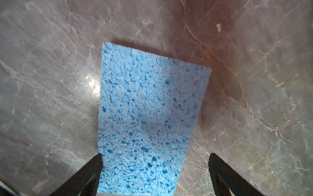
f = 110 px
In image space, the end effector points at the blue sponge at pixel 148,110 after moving up.
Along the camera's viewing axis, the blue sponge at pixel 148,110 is 8.5 cm out.
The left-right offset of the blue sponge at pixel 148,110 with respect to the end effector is 0.4 cm left.
